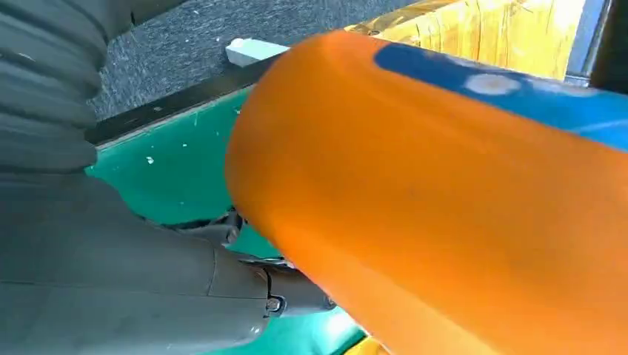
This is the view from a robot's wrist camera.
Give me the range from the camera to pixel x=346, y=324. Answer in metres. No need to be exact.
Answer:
0.36 metres
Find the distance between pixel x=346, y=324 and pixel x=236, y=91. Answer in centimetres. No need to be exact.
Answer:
29 centimetres
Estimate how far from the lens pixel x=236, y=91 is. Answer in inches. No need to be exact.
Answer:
7 inches
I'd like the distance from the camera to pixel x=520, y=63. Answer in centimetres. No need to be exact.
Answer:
30 centimetres
